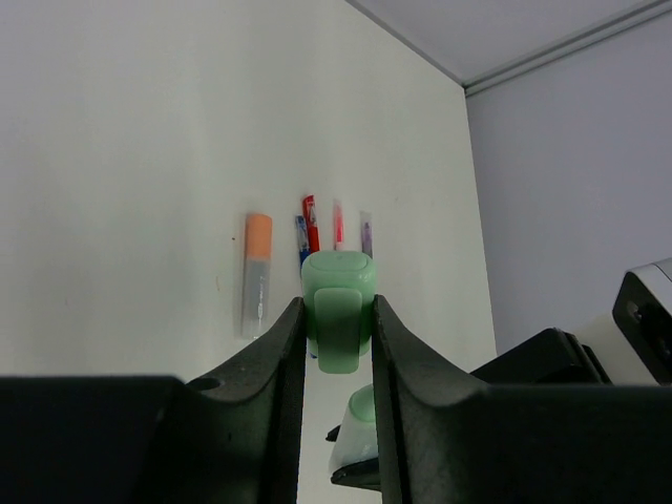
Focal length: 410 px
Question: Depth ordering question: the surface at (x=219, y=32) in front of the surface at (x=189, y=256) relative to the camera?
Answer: no

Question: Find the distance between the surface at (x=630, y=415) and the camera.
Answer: 0.032 m

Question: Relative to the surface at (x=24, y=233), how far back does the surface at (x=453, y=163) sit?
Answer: 0.486 m

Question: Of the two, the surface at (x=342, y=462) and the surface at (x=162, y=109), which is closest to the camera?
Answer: the surface at (x=342, y=462)

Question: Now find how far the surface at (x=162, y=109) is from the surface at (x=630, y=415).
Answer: 0.388 m

